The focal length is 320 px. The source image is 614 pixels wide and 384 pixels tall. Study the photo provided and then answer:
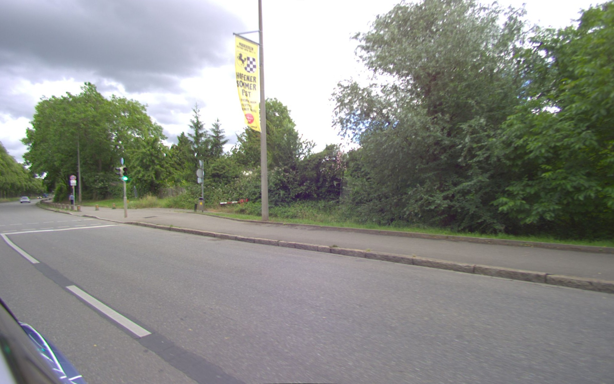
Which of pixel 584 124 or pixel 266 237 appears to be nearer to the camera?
pixel 584 124

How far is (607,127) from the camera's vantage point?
8050 mm

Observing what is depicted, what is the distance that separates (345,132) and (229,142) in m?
19.6

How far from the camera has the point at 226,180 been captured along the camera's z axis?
1132 inches

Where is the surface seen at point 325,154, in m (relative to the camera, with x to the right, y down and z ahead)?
(1.68, -2.58, 23.42)

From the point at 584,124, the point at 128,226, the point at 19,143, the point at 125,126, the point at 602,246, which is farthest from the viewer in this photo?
the point at 19,143

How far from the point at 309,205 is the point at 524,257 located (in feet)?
62.3

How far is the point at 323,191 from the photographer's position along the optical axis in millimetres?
24799

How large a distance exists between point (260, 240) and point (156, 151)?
1273 inches

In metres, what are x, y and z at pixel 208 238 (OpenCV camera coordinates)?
(-3.44, 1.69, 11.64)

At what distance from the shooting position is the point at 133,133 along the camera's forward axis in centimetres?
5053

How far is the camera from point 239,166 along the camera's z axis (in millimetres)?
30227

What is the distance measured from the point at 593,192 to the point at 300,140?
778 inches

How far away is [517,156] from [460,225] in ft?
9.32

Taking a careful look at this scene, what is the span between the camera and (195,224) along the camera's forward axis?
15191 mm

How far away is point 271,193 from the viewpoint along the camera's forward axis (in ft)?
89.6

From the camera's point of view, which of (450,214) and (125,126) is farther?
(125,126)

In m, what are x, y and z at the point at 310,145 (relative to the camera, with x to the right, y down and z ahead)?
(0.69, -3.63, 26.36)

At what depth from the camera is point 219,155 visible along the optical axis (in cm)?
3051

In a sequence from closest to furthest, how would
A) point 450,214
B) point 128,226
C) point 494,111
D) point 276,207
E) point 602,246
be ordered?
1. point 602,246
2. point 494,111
3. point 450,214
4. point 128,226
5. point 276,207

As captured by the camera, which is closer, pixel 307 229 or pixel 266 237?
pixel 266 237

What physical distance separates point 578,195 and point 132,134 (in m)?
50.4

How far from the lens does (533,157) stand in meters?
8.35
